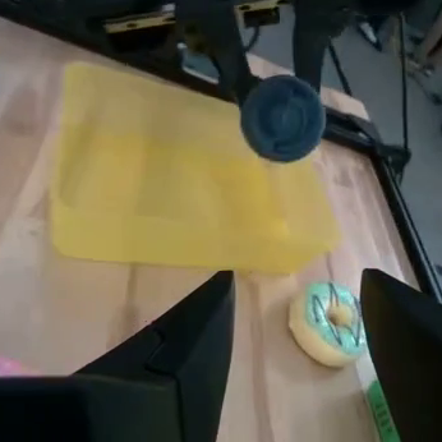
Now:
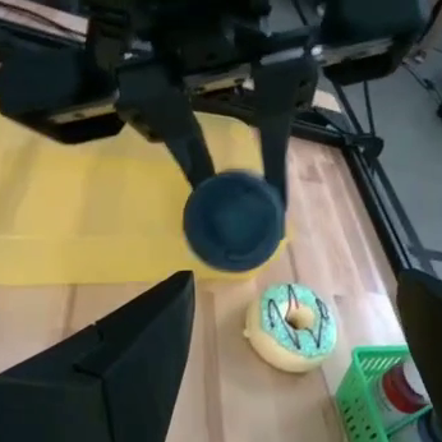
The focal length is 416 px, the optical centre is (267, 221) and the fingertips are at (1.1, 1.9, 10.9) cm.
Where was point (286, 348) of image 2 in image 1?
[328, 342]
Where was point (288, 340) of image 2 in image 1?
[331, 335]
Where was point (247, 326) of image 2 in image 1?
[291, 318]
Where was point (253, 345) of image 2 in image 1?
[296, 337]
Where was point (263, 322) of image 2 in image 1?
[309, 316]
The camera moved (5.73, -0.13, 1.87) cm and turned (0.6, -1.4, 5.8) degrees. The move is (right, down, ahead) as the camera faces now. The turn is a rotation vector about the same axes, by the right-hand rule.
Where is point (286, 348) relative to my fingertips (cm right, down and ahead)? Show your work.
Same point in image 1: (328, 342)
Lens distortion: small
Without the rotation = (328, 342) rotated by (-0.6, 1.4, -5.8) degrees = (351, 340)
Disparity in x = 351 - 286 = 65 px
Pixels from centre = 351 - 267 = 84 px
Depth = (focal length × move right - pixels from centre × move ahead) / disparity = (416 × 5.73 - 84 × 1.87) / 65 = (2383.68 - 157.08) / 65 = 2226.6 / 65 = 34.3 cm
Right of the camera = (x - centre x) × depth / focal length = (286 - 267) × 34.3 / 416 = 1.6 cm
Down from the camera = (y - centre y) × depth / focal length = (348 - 221) × 34.3 / 416 = 10.5 cm
Offset = (right, down, depth) - fingertips = (1.6, 10.5, 34.3) - (1.1, 1.9, 10.9) = (0.5, 8.6, 23.4) cm
Is that point where the fingertips would close? no
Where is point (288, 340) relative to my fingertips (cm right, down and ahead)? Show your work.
Same point in image 1: (331, 335)
Lens distortion: small
Without the rotation = (331, 335) rotated by (-0.6, 1.4, -5.8) degrees = (353, 333)
Disparity in x = 353 - 288 = 65 px
Pixels from centre = 353 - 267 = 86 px
Depth = (focal length × move right - pixels from centre × move ahead) / disparity = (416 × 5.73 - 86 × 1.87) / 65 = (2383.68 - 160.82) / 65 = 2222.86 / 65 = 34.2 cm
Right of the camera = (x - centre x) × depth / focal length = (288 - 267) × 34.2 / 416 = 1.7 cm
Down from the camera = (y - centre y) × depth / focal length = (340 - 221) × 34.2 / 416 = 9.8 cm
Offset = (right, down, depth) - fingertips = (1.7, 9.8, 34.2) - (1.1, 1.9, 10.9) = (0.6, 7.9, 23.3) cm
Is that point where the fingertips would close? no
